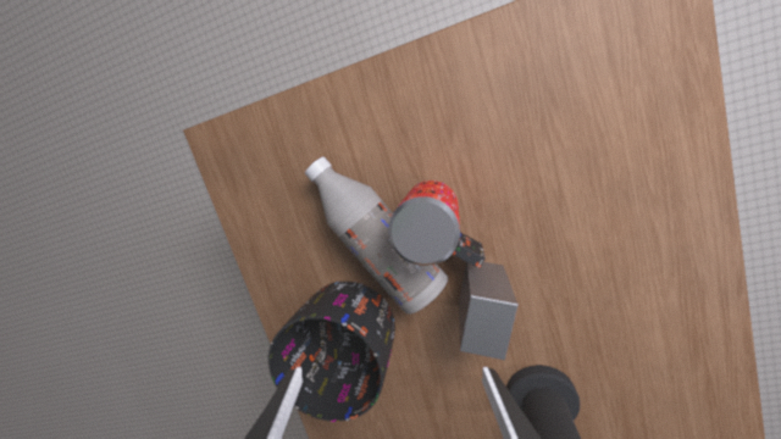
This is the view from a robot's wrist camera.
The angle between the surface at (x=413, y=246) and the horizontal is 0 degrees.
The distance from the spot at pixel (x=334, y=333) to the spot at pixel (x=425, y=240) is 25.6 cm.
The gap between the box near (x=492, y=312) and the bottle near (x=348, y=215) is 2.1 cm.
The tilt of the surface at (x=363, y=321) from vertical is 1 degree.
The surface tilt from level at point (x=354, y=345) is 0 degrees.
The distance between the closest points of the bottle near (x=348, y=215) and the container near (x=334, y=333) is 2.8 cm.
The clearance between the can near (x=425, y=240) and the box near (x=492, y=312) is 4.8 cm.
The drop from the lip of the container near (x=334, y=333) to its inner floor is 9.9 cm.
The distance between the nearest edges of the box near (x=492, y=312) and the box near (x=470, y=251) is 1.1 cm.
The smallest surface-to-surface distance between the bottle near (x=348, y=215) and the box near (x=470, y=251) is 2.9 cm.
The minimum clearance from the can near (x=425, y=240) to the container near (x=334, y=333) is 10.5 cm.
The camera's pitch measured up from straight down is 17 degrees.
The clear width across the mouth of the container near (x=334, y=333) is 13.2 cm.
